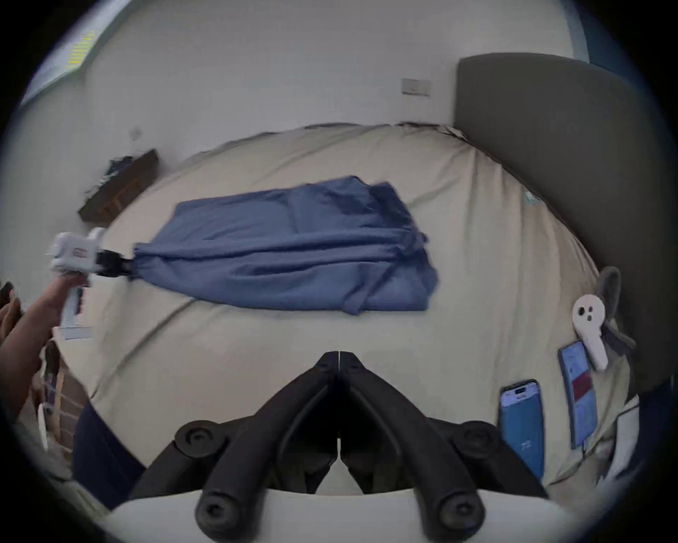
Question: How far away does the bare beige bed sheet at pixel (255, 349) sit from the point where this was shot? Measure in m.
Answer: 0.210

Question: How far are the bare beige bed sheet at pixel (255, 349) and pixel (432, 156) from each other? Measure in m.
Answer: 0.723

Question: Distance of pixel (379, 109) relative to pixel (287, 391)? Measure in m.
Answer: 1.351

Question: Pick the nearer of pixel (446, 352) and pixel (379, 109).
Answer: pixel (446, 352)

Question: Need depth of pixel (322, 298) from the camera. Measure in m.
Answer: 0.245

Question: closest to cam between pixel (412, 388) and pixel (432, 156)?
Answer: pixel (412, 388)

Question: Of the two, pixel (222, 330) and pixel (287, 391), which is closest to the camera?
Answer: pixel (287, 391)

